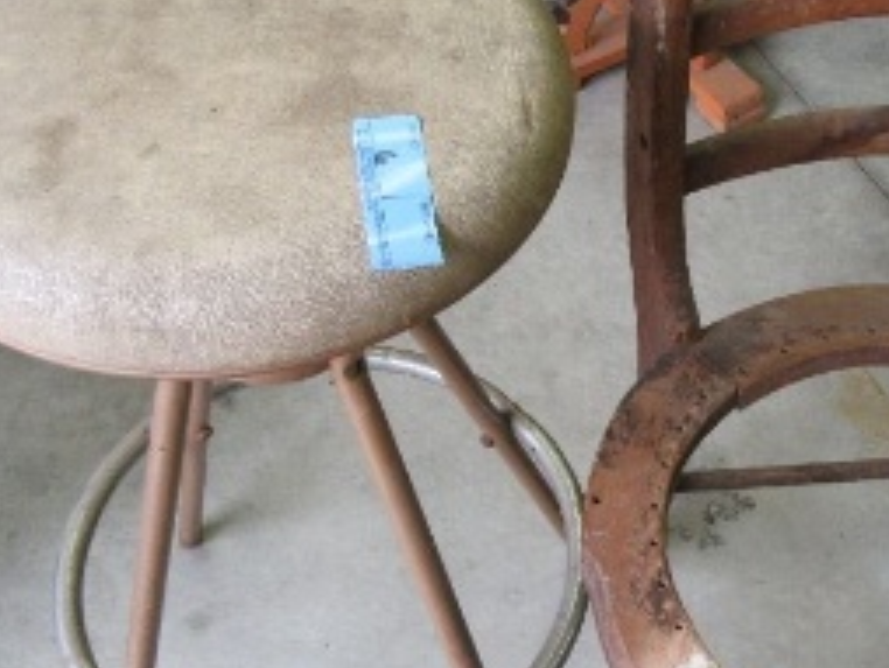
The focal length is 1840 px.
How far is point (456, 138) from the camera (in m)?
0.99
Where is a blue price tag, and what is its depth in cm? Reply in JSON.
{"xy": [397, 194], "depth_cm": 94.8}
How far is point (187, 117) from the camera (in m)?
0.98
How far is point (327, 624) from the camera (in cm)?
162.4
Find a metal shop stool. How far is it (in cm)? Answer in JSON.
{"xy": [239, 229], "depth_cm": 93.4}
